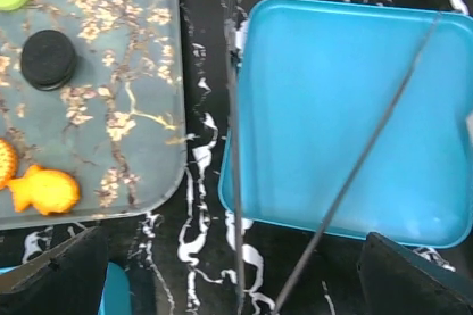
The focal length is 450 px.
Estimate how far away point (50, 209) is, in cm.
34.8
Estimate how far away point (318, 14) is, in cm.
37.0
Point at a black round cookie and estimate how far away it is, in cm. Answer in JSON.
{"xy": [49, 60], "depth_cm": 36.0}
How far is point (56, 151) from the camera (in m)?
0.37
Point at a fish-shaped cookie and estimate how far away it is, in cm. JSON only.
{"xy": [51, 191], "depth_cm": 34.7}
